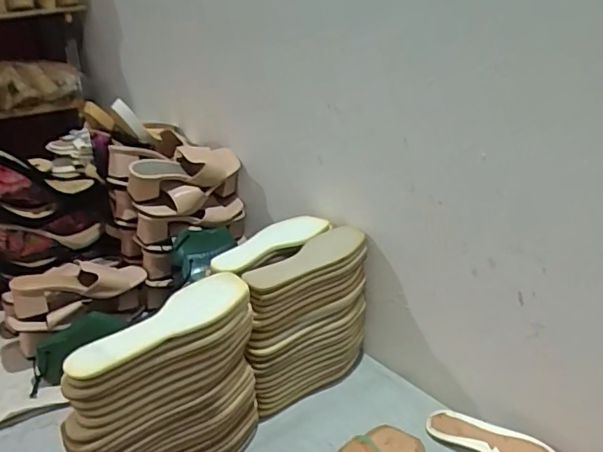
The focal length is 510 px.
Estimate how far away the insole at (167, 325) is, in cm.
62.3
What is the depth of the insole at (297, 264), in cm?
79.6
